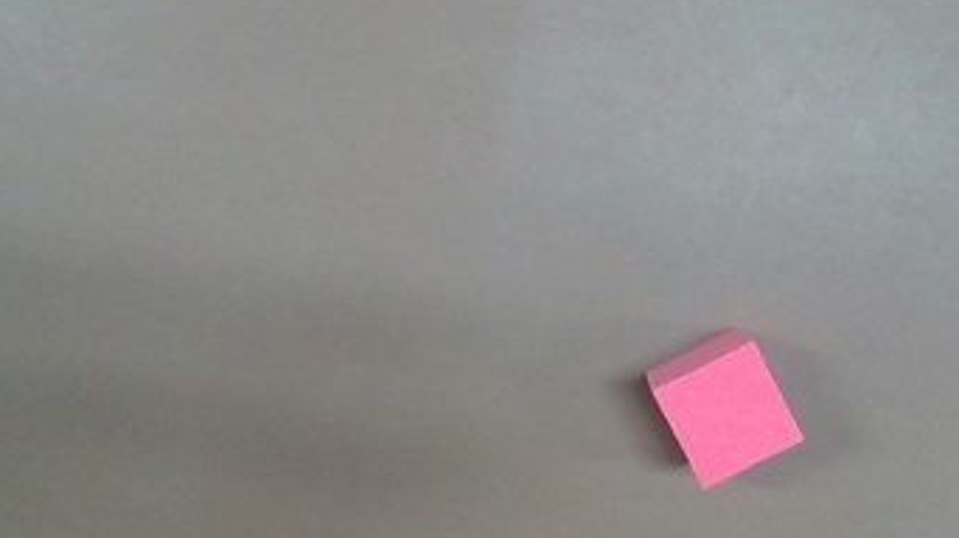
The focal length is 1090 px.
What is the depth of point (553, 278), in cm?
62.2
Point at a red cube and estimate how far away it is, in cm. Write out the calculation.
Location: (727, 407)
Edge pixels: (669, 434), (777, 380)
Size in the image = sqrt((777 - 669)**2 + (434 - 380)**2) = 121 px
Real size ~ 6.3 cm
Distance = focal length * real size / size in the image = 1090 * 6.3 / 121 = 56.8 cm
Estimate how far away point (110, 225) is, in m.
0.631
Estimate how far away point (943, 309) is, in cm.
61.3
